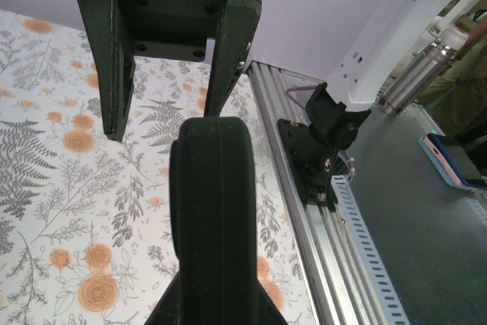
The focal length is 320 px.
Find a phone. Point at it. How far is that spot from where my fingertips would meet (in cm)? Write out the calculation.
Where the fingertips would meet: pixel (215, 288), depth ≈ 9.5 cm
Phone: pixel (447, 145), depth ≈ 75.3 cm
Forward = object depth - fingertip depth = 75.3 - 9.5 = 65.8 cm
Right of the fingertips ≈ 57.2 cm
Down from the fingertips ≈ -10.4 cm
Distance = sqrt(forward^2 + right^2 + down^2) = sqrt(65.8^2 + 57.2^2 + (-10.4)^2) = 87.8 cm
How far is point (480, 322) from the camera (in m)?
0.481
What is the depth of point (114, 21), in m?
0.167
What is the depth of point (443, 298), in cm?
48.8
